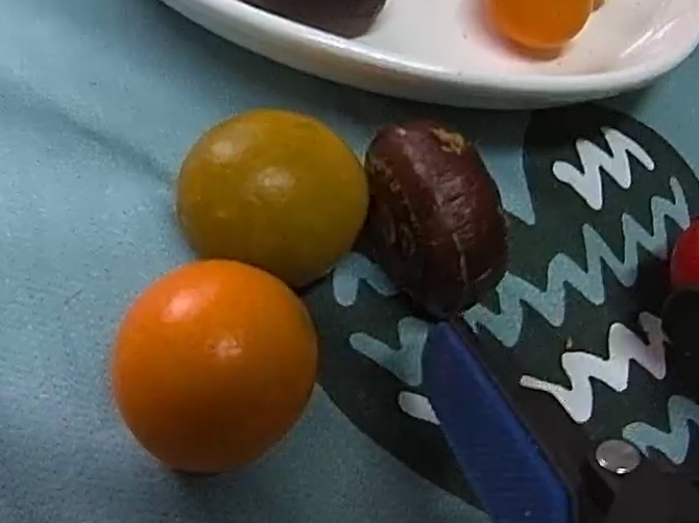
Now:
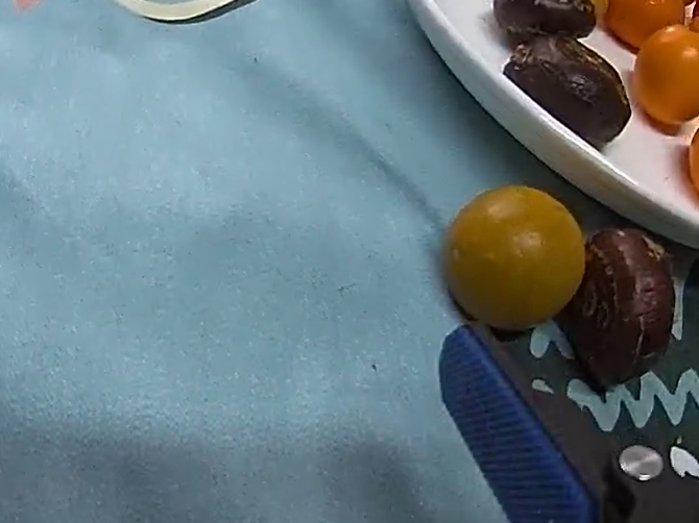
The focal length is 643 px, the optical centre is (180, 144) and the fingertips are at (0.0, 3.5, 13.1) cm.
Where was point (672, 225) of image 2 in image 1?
[474, 96]
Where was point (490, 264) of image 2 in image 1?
[224, 224]
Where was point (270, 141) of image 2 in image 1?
out of view
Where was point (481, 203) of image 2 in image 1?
[201, 150]
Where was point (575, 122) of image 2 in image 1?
[312, 9]
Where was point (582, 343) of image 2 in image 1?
[398, 275]
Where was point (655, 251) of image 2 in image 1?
[452, 143]
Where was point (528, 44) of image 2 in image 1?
out of view
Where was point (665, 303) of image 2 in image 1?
[483, 206]
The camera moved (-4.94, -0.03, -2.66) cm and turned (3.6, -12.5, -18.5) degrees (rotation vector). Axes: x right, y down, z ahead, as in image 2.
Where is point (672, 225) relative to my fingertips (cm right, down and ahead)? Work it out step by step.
Match in image 1: (474, 96)
Lens distortion: too large to triangulate
Estimated depth ≈ 14.8 cm
Right of the camera ≈ 14.6 cm
Down from the camera ≈ 2.4 cm
Offset = (right, down, depth) − fingertips = (14.6, 2.4, 14.8) − (0.0, 3.5, 13.1) = (14.6, -1.1, 1.7) cm
If I closed now, would that point be between the fingertips? no
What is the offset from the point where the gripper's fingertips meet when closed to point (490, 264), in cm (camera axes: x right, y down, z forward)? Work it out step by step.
Match in image 1: (224, 224)
Lens distortion: too large to triangulate
Estimated depth ≈ 14.4 cm
Right of the camera ≈ 7.7 cm
Down from the camera ≈ 3.0 cm
Offset = (right, down, depth) − fingertips = (7.7, 3.0, 14.4) − (0.0, 3.5, 13.1) = (7.7, -0.5, 1.3) cm
If I closed now, would that point be between the fingertips? no
